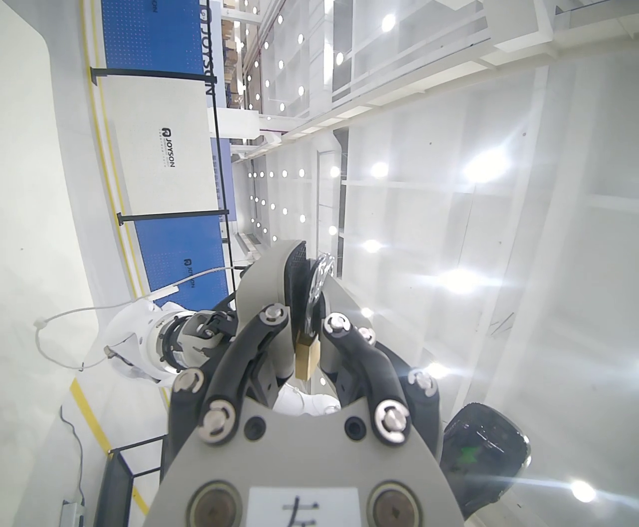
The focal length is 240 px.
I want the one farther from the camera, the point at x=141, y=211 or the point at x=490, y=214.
point at x=490, y=214
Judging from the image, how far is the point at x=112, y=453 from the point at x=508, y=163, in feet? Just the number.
20.5
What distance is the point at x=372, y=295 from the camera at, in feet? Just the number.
23.8
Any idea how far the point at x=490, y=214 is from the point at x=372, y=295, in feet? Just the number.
12.4
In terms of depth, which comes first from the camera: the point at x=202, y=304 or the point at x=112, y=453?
point at x=112, y=453
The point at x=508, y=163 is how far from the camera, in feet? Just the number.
12.8
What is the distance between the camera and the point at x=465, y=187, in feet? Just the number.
15.1
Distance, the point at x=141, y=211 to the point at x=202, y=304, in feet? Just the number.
4.4
